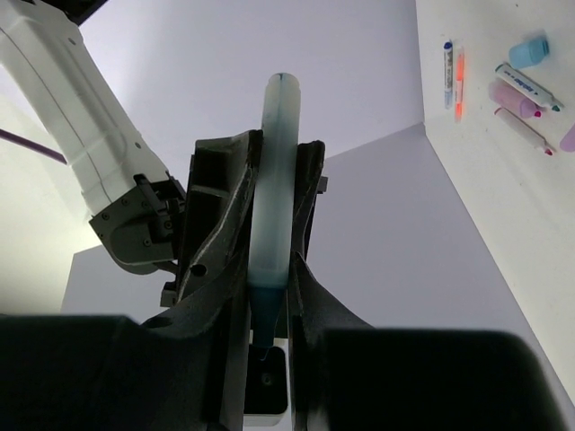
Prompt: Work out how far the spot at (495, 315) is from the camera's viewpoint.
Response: It's about 0.662 m away.

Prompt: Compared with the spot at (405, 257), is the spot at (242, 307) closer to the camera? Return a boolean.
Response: true

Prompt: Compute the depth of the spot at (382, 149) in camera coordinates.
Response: Depth: 0.955 m.

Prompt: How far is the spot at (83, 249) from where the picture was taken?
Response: The camera is 1.165 m from the spot at (83, 249).

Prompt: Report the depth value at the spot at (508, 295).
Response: It's 0.670 m away.

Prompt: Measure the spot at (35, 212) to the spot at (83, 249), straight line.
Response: About 0.214 m, straight-line.

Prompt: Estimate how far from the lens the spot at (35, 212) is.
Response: Approximately 0.992 m.

